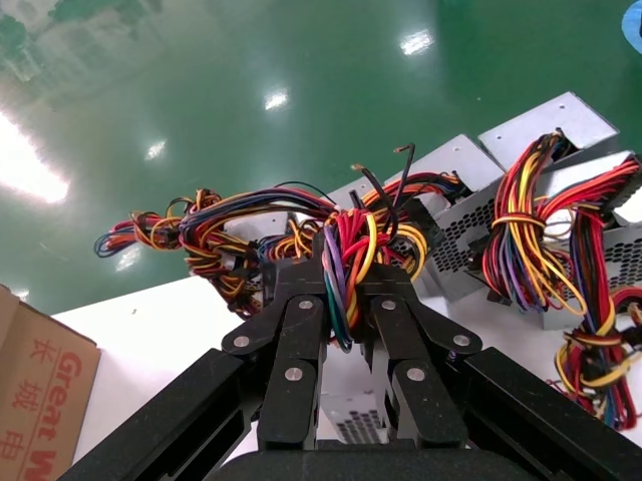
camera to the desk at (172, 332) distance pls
61.4 cm.

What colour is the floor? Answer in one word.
Green

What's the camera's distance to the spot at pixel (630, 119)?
125.2 cm.

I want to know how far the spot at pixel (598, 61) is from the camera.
140.3 cm.

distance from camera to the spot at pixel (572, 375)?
34.6 cm.

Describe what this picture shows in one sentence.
A black gripper is at a bundle of colourful cables among several grey metal power supply units on a white surface, with a cardboard box at the left and a shiny green floor beyond.

